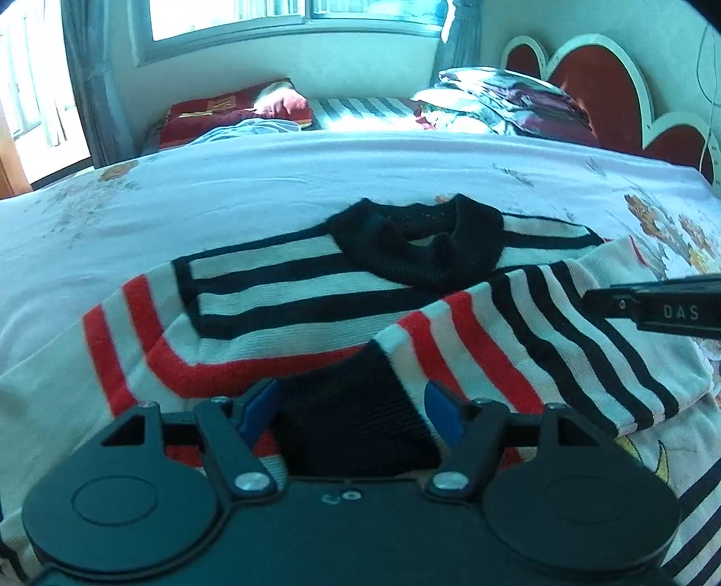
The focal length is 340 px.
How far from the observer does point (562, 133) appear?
835mm

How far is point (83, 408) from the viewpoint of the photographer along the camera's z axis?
0.15 metres

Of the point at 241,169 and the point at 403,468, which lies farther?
the point at 241,169

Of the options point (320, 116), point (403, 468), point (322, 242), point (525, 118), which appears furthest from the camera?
point (320, 116)

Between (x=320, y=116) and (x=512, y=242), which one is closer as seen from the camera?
(x=512, y=242)

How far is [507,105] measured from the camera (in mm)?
886

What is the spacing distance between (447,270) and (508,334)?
6.8cm

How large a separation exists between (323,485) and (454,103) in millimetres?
1344

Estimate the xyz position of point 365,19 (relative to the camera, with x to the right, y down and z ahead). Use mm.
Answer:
(61, -1505, 1283)

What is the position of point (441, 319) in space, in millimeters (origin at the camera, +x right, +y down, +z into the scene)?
(55, 9, 203)

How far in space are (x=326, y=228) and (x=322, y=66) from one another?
165.0 cm

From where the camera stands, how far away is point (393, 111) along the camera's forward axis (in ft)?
4.51

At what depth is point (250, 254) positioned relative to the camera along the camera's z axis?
0.24 meters

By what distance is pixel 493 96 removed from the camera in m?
0.94

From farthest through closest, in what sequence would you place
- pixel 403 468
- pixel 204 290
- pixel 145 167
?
pixel 145 167 → pixel 204 290 → pixel 403 468

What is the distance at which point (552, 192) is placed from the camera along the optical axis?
14.03 inches

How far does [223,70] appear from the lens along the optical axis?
50.49 inches

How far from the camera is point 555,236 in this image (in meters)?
0.28

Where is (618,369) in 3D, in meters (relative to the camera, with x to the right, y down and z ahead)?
(0.192, 0.046, 0.184)

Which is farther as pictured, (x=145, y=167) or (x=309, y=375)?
(x=145, y=167)

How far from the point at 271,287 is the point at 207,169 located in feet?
0.74

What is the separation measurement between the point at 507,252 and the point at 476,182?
0.13 meters

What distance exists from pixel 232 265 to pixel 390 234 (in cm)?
12.2
